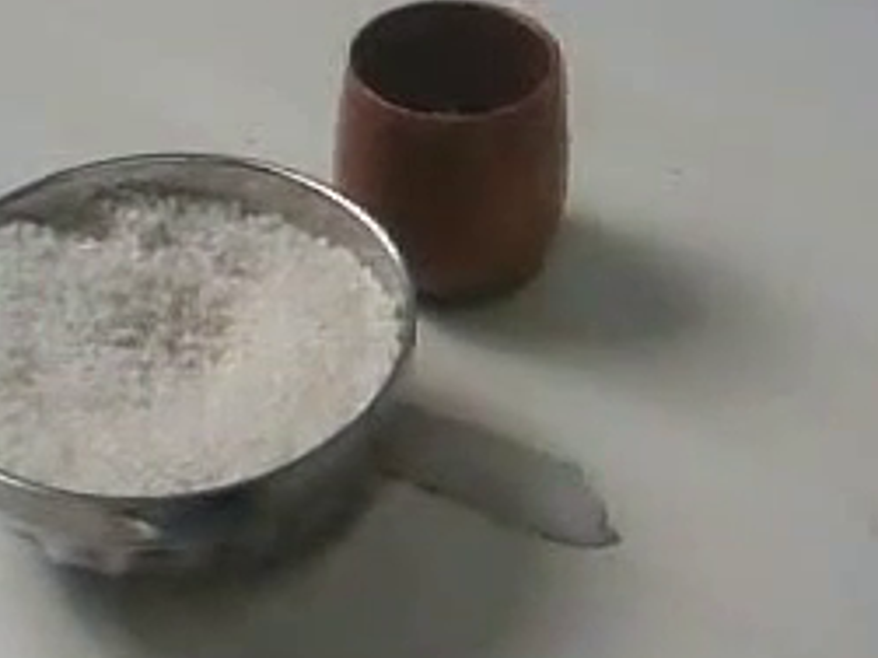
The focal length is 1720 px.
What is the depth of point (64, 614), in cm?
47.0
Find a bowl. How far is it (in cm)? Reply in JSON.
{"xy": [239, 523], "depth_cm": 43.2}
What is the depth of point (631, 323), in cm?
55.4
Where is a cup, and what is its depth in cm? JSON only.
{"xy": [449, 152], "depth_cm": 50.6}
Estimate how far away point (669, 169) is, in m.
0.610
